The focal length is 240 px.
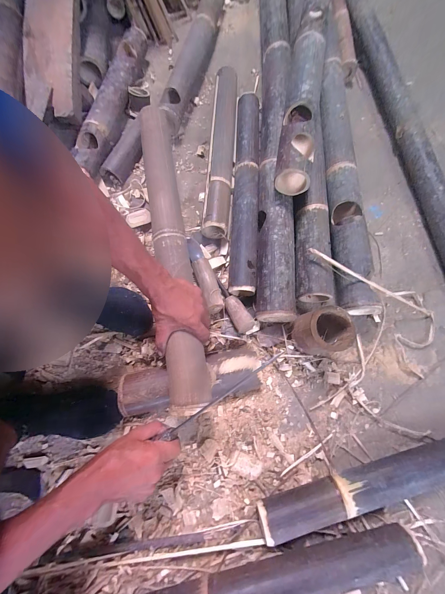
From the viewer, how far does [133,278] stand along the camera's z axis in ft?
1.29

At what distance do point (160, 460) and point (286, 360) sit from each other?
11.91 inches

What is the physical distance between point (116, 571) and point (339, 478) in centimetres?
42.7

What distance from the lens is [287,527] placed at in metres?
0.39

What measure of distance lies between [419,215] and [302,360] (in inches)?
20.74

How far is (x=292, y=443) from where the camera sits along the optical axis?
48.5 cm

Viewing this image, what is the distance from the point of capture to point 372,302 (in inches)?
18.98

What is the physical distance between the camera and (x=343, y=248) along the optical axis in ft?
1.77

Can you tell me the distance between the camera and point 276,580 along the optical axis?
1.253 feet

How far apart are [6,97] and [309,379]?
609 millimetres

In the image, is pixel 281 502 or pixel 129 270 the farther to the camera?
pixel 281 502

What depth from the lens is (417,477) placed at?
42.2 centimetres

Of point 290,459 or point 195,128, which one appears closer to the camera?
point 290,459

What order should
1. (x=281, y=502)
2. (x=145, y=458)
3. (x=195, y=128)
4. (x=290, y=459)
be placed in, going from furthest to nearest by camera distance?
(x=195, y=128)
(x=290, y=459)
(x=281, y=502)
(x=145, y=458)

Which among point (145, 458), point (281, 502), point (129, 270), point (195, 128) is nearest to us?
point (145, 458)

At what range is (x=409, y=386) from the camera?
0.53 metres

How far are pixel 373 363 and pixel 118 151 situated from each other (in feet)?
2.69

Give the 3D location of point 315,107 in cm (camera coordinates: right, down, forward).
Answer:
(21.6, -43.9, 55.0)

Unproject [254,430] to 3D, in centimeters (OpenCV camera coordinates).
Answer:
(6.6, 27.4, 48.8)

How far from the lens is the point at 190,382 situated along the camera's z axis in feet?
1.36

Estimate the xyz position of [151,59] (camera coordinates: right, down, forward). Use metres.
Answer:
(-0.232, -0.776, 0.774)

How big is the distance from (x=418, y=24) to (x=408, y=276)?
1.03 metres
